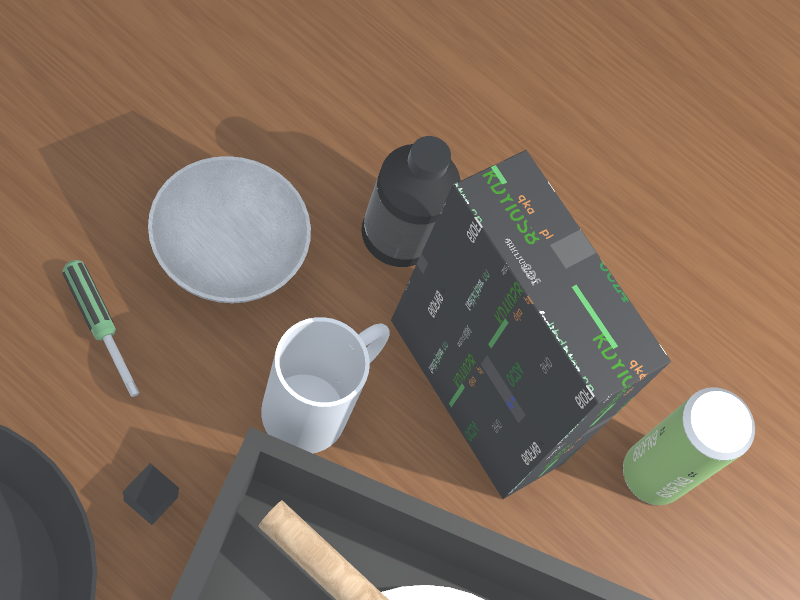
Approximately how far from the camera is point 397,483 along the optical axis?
0.987m

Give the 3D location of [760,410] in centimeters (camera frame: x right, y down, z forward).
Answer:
(29.5, 9.0, 106.7)

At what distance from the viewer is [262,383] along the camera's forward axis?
99.9 centimetres

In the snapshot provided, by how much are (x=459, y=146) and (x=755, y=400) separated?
0.325 m

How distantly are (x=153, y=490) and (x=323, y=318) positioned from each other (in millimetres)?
173

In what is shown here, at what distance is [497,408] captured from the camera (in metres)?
0.928

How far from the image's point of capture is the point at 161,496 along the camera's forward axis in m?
0.924

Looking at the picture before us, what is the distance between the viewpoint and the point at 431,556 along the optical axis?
0.967 meters

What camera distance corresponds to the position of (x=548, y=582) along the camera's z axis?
3.012ft

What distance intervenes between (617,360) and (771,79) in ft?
1.681

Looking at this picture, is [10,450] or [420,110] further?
[420,110]

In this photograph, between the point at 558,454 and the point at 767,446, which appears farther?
the point at 767,446

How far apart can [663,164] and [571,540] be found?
352 mm

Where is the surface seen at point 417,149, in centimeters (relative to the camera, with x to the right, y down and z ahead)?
(1.3, -11.0, 95.2)

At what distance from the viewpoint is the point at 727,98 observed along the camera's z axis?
46.67 inches

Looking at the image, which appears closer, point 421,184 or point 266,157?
point 421,184

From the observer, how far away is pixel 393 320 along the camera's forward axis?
103.3cm
